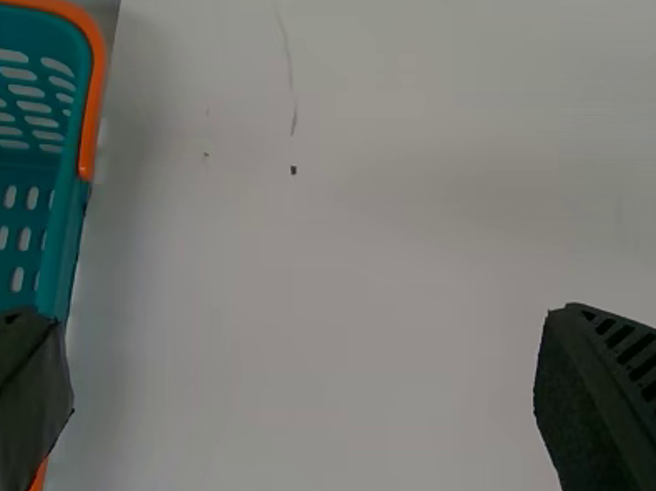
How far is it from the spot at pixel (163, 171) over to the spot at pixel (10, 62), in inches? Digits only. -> 5.3
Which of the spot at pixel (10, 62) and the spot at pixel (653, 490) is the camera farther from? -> spot at pixel (10, 62)
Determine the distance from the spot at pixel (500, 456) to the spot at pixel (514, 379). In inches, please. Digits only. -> 1.9
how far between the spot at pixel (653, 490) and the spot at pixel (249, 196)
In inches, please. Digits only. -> 14.6
